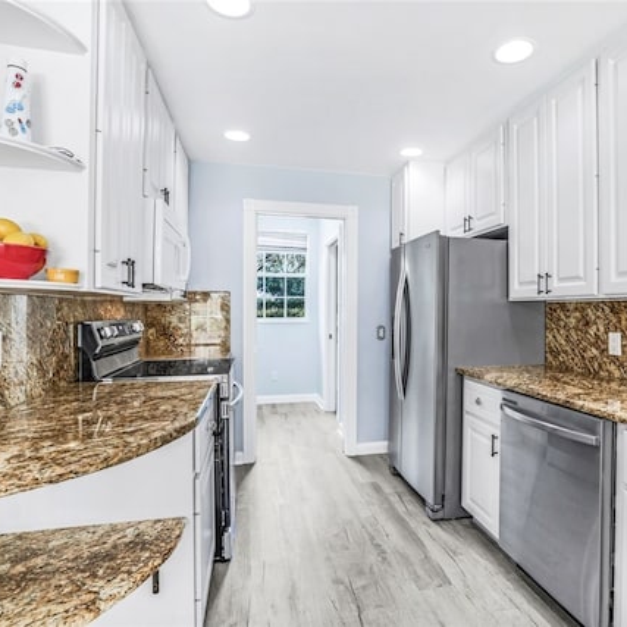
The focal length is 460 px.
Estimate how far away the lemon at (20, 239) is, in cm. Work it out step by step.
Opposite edges: (2, 240), (35, 243)
Real size ≈ 8.9 cm
Size in pixels = √((35 - 2)² + (243 - 240)²) = 33 px
Depth = focal length · real size / size in pixels = 460 · 8.9 / 33 = 124.1 cm
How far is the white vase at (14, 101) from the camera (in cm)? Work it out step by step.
Opposite edges: (16, 62), (16, 138)
Real size ≈ 21.1 cm
Size in pixels = 138 - 62 = 76 px
Depth = focal length · real size / size in pixels = 460 · 21.1 / 76 = 127.7 cm
